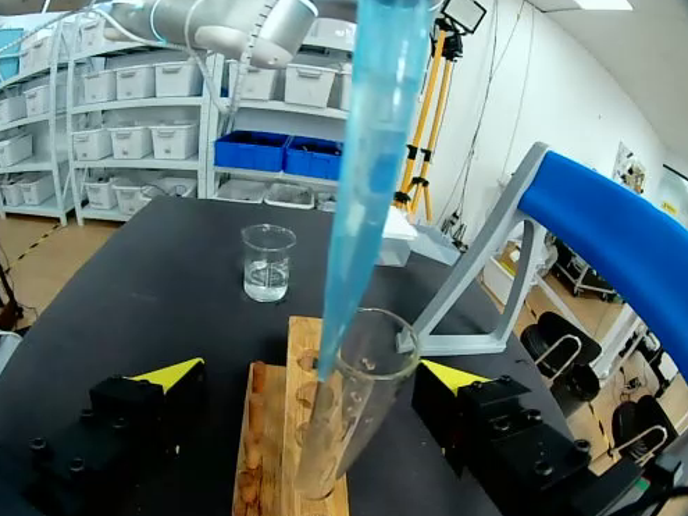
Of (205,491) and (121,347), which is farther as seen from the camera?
(121,347)

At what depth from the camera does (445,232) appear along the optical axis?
2594 millimetres

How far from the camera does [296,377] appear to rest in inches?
7.23

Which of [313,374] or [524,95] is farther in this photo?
[524,95]

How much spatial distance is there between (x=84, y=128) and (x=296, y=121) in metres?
1.917

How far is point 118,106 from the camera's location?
1278mm

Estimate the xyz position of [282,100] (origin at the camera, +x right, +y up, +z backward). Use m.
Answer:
(-0.341, 0.932, -1.530)

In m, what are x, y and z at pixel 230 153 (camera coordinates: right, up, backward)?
(-0.649, 0.611, -1.534)

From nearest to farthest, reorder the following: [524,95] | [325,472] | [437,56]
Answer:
1. [325,472]
2. [437,56]
3. [524,95]

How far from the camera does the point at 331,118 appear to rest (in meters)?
2.037

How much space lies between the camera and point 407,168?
5.384 ft

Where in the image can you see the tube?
(349, 410)

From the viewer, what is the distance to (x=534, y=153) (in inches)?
8.99

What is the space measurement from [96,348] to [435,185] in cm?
255.5

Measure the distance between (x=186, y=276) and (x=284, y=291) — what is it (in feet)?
0.470

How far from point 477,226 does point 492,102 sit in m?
1.216

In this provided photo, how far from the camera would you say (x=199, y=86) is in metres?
1.473

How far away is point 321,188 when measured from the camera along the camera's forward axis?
7.171 ft
